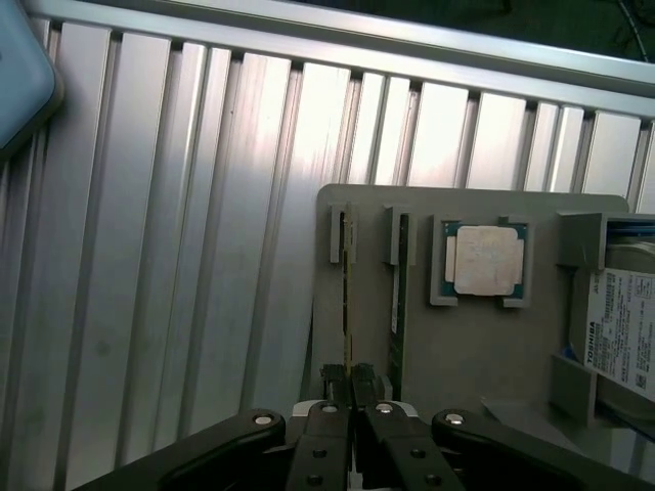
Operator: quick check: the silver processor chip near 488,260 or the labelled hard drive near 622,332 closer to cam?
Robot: the labelled hard drive
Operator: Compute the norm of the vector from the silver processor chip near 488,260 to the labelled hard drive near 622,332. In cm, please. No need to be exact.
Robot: 8 cm
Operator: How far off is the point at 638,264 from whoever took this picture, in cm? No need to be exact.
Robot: 21 cm
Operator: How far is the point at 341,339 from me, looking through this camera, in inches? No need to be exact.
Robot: 10 in
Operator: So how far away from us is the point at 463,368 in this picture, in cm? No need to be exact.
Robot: 27 cm
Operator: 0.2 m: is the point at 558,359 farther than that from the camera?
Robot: yes
